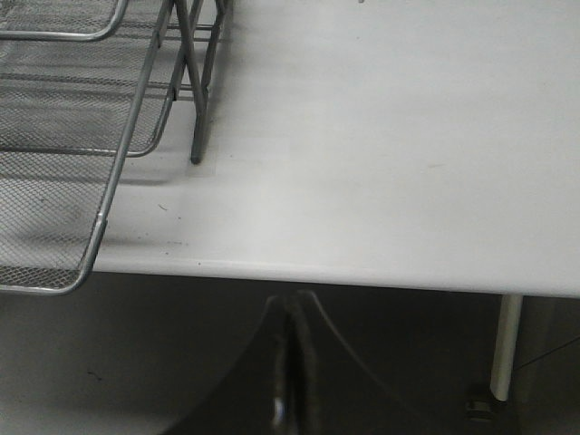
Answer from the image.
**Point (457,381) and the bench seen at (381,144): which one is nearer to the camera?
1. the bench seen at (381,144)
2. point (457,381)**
1. the bench seen at (381,144)

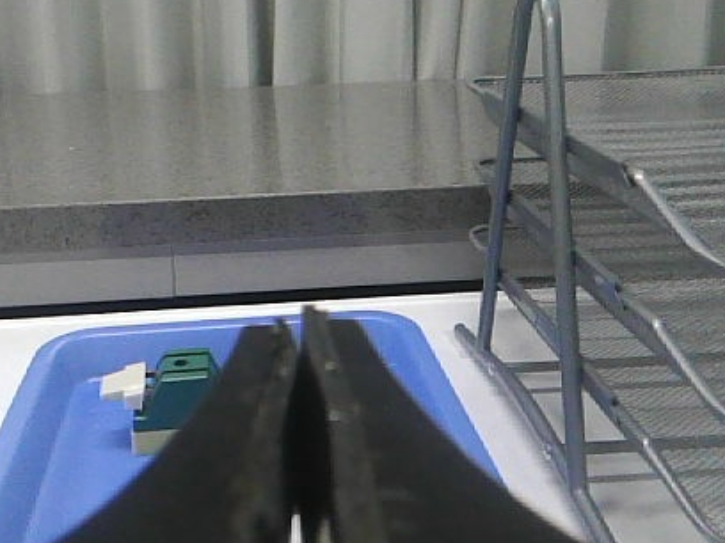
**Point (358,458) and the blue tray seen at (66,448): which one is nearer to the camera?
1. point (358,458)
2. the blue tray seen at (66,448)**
1. point (358,458)

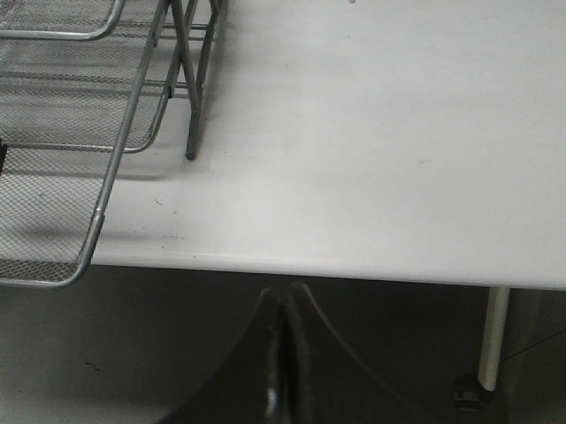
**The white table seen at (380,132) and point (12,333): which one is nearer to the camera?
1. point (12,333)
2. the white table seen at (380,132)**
2. the white table seen at (380,132)

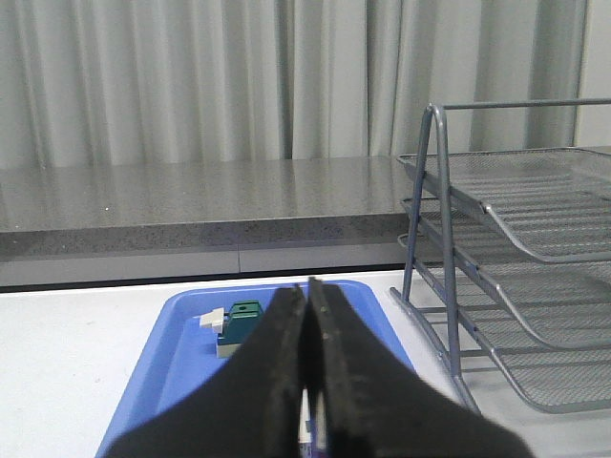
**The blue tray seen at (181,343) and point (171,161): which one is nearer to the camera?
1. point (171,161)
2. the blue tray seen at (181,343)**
2. the blue tray seen at (181,343)

